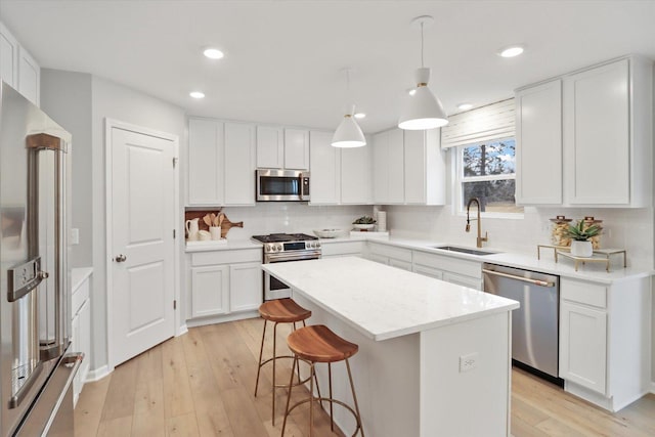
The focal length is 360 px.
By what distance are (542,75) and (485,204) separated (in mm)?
1533

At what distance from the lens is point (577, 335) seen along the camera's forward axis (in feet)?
8.27

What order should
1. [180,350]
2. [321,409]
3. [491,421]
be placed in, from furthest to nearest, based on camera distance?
1. [180,350]
2. [321,409]
3. [491,421]

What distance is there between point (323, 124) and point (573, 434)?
387 cm

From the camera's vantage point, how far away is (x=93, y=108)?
2.82 meters

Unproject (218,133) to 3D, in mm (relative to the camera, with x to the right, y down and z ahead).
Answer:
(-1318, -1027, 4305)

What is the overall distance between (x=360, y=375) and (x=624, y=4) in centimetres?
241

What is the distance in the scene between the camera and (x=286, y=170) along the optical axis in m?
4.66

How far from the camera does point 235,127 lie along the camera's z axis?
4.40 metres

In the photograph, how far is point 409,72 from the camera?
277 cm

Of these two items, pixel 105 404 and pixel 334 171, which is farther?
pixel 334 171

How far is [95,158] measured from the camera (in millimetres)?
2861

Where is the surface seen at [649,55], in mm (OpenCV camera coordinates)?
(2213, -1119, 2447)

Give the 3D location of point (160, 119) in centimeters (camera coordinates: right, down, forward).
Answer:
(-163, -97, 347)

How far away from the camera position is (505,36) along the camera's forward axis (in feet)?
7.13

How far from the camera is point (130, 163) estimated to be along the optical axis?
3.14m

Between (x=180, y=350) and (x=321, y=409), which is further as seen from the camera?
(x=180, y=350)

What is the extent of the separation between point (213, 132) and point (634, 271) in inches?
166

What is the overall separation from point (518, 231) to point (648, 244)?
3.37ft

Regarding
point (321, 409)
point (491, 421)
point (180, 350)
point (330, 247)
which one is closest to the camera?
point (491, 421)

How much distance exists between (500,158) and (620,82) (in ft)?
4.51

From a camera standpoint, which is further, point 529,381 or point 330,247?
point 330,247

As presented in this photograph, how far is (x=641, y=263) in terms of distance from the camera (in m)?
2.66
